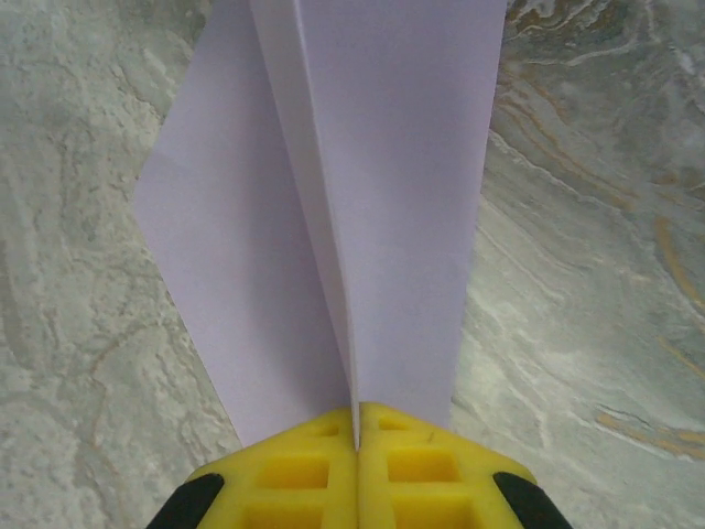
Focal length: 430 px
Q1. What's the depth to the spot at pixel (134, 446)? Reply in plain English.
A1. Close to 10.2 centimeters.

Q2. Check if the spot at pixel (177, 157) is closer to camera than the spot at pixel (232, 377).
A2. No

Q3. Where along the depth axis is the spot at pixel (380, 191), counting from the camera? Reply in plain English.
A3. About 11.4 centimeters from the camera.

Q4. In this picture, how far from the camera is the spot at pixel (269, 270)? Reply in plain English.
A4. Around 11.2 centimeters.

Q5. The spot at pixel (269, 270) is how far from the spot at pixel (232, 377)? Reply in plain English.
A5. roughly 2.8 centimeters

